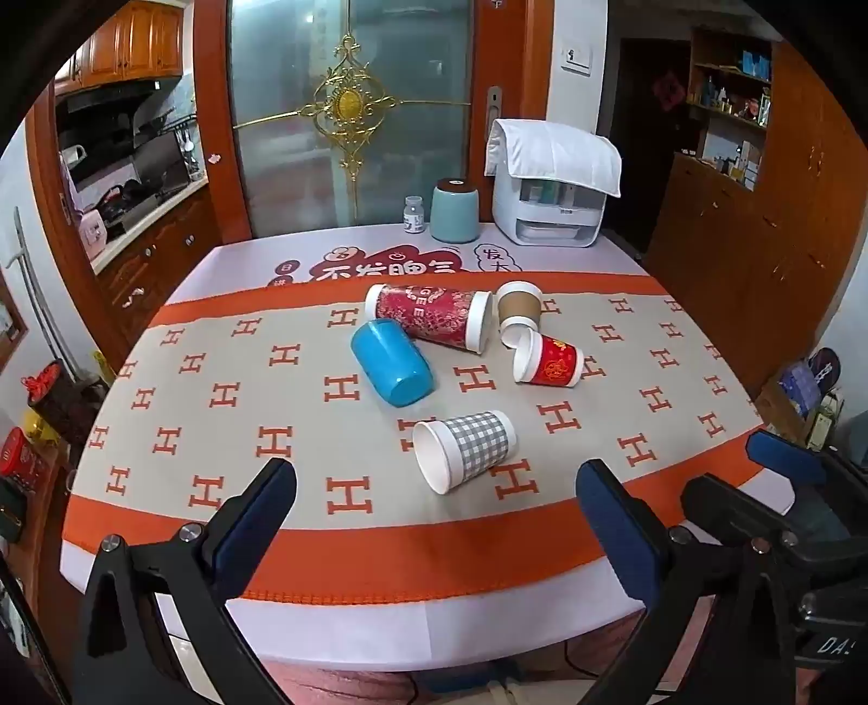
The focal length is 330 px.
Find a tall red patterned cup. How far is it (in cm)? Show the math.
Position in the image: (450, 316)
Opposite edges: (424, 339), (429, 286)
Apparent span = √((429 − 424)² + (339 − 286)²) = 53 px
True span ≈ 7.4 cm
Distance = focal length × true span / apparent span = 330 × 7.4 / 53 = 46.1 cm
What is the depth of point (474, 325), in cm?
41.6
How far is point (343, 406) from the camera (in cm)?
40.2
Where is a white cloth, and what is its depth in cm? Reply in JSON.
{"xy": [547, 150], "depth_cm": 56.1}
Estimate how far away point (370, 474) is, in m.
0.339
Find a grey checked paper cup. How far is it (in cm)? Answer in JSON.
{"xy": [456, 449], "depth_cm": 29.2}
